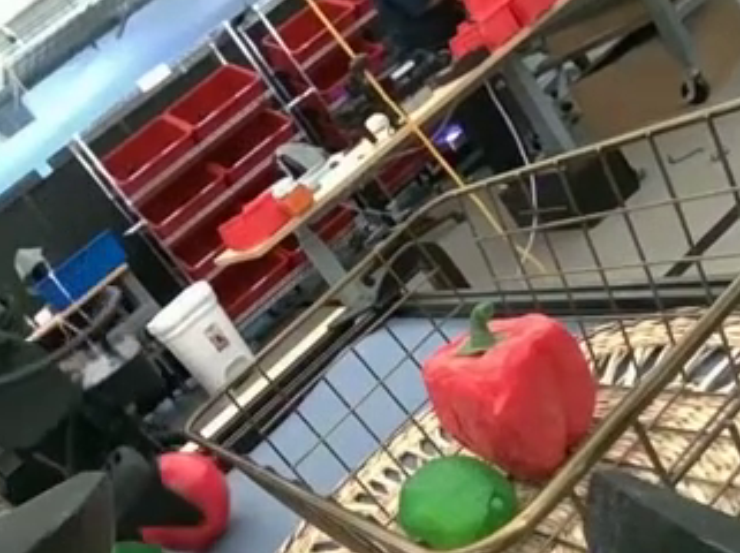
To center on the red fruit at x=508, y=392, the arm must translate right.
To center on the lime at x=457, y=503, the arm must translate right.
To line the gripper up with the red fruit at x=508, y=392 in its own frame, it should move 3.9 inches right and 3.1 inches down.
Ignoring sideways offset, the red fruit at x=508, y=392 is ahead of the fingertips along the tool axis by 9.2 inches.
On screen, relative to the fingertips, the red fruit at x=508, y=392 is higher.
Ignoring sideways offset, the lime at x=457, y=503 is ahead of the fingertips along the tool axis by 7.8 inches.
